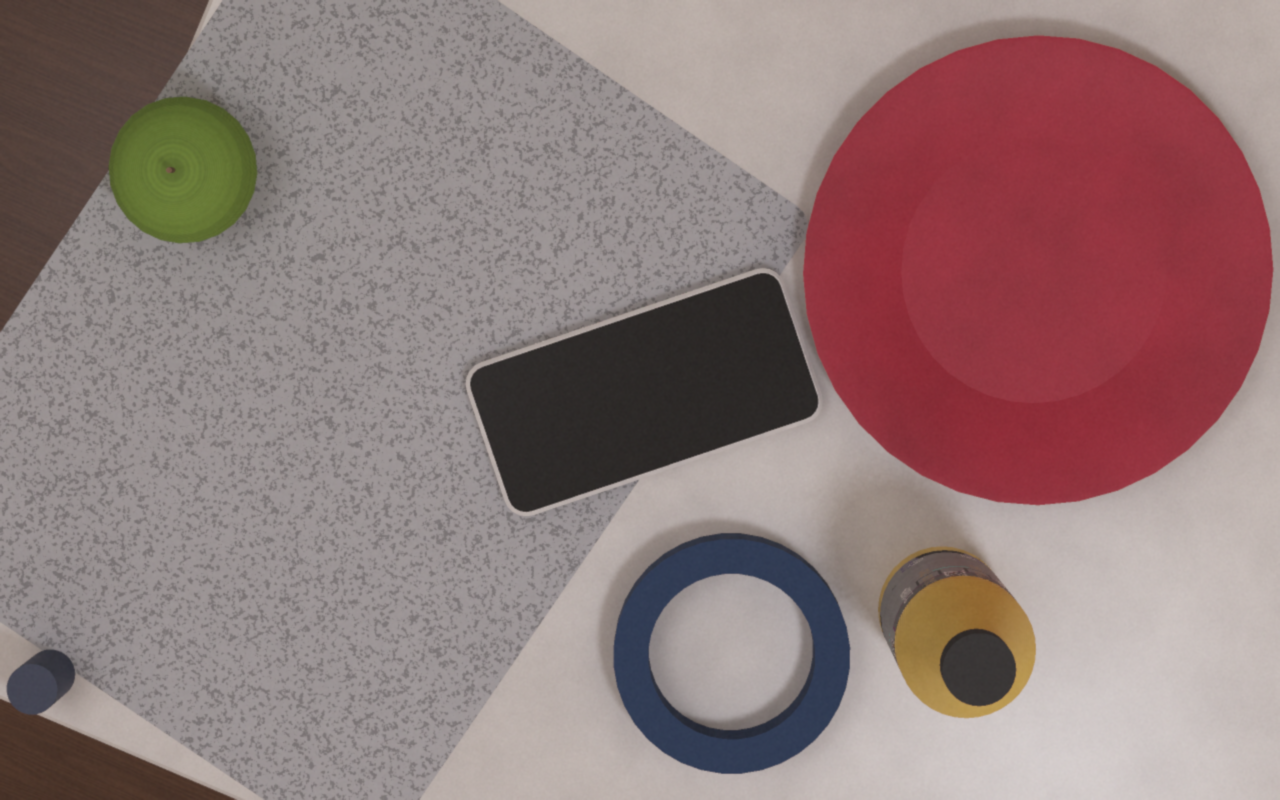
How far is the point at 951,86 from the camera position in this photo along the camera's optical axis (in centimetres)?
141.5

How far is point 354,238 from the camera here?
1.437m

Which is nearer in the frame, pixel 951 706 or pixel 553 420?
pixel 951 706

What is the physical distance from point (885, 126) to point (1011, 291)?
0.315 ft

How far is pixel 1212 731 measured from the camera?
4.762ft

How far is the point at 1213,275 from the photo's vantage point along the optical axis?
142.4 centimetres

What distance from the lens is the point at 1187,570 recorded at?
1.446 metres

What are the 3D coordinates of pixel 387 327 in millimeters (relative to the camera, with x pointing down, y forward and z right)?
(-33, 1440, -116)

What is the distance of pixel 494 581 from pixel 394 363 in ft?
0.363

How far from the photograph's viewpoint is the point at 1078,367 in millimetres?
1435

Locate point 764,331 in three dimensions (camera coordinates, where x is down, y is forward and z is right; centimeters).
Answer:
(-3.1, 143.1, 5.7)

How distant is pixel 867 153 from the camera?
1.417m

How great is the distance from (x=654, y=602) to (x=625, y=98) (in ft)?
0.755

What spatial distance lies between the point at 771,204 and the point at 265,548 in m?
0.282

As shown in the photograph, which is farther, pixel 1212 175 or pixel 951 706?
pixel 1212 175

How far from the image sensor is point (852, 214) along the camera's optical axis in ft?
4.662
